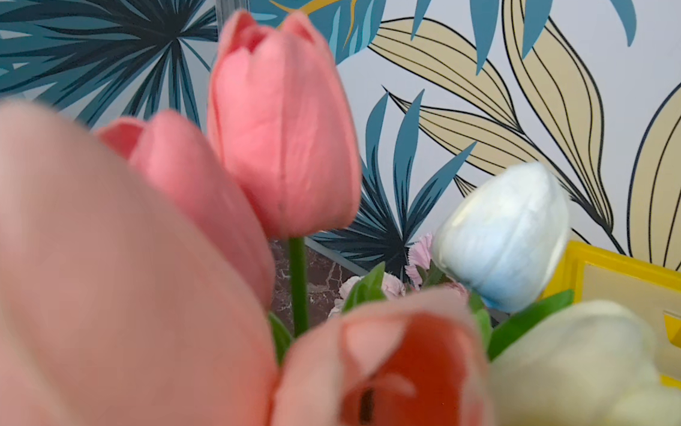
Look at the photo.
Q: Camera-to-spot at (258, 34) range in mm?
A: 90
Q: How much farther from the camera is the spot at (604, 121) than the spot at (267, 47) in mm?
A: 282
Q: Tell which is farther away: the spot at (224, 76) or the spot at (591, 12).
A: spot at (591, 12)
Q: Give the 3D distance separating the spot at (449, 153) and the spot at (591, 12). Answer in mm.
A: 179
